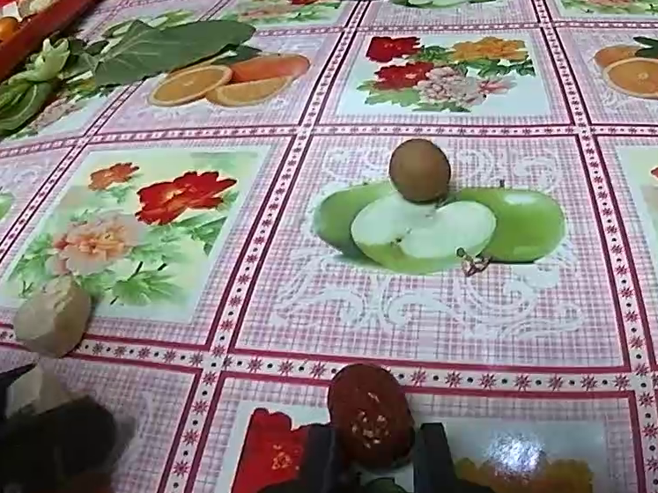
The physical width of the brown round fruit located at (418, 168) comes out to 2 centimetres.
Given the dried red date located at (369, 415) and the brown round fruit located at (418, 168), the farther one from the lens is the brown round fruit.
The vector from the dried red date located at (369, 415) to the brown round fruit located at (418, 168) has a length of 8 centimetres.
